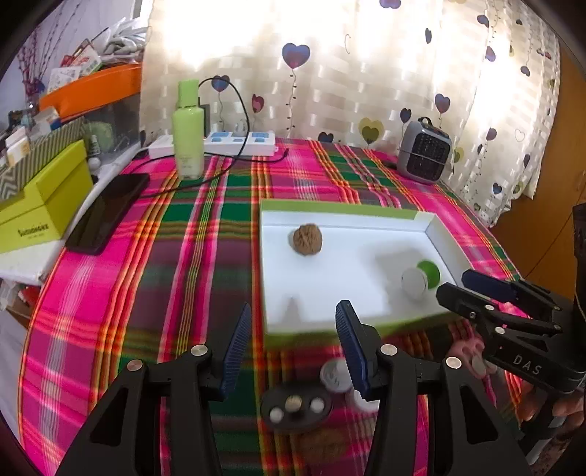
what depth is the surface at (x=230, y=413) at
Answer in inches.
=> 4.7
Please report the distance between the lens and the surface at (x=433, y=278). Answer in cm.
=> 19.1
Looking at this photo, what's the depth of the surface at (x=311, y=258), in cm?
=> 22.5
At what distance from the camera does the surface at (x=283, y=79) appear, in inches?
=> 15.7
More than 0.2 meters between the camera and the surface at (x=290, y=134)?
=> yes
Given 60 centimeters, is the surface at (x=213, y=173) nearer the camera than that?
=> yes
